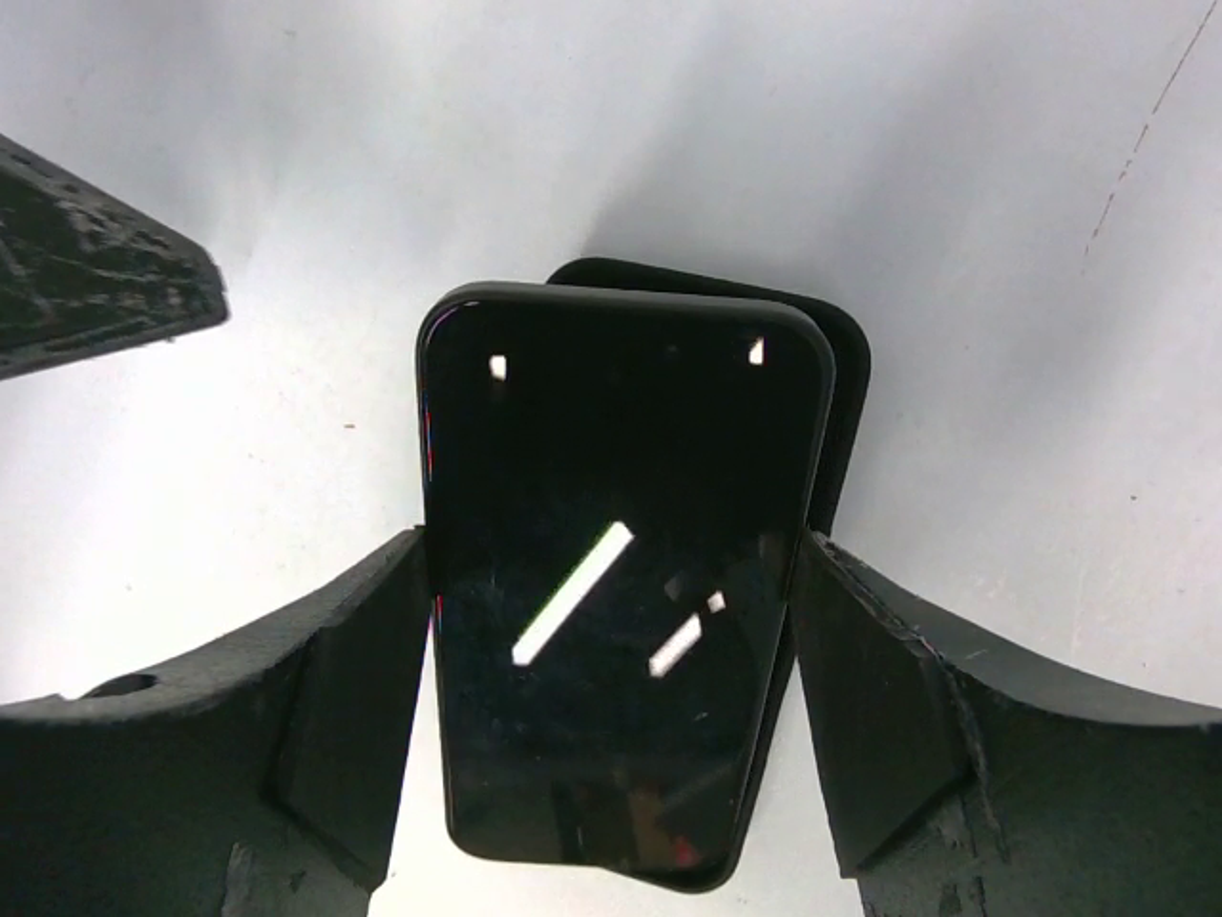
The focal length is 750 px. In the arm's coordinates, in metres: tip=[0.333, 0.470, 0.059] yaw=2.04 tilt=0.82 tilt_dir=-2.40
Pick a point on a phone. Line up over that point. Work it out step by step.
Phone: pixel (621, 440)
Going straight down, the gripper lands at: (613, 547)
Offset right in the picture ≈ 0.006 m
Offset up in the picture ≈ 0.023 m
Picture right, in the arm's axes = (cos(yaw), sin(yaw)) = (cos(2.04), sin(2.04)) = (-0.452, 0.892)
Picture up, in the arm's axes = (-sin(yaw), cos(yaw)) = (-0.892, -0.452)
Move = offset right * picture right + offset up * picture up = 0.006 * (-0.452, 0.892) + 0.023 * (-0.892, -0.452) = (-0.023, -0.005) m
Target = tip + move = (0.333, 0.470) + (-0.023, -0.005) = (0.310, 0.465) m
Distance to move = sqrt((-0.023)^2 + (-0.005)^2) = 0.024 m
Lined up already (within 0.02 m)? 0.024 >= 0.02, so no
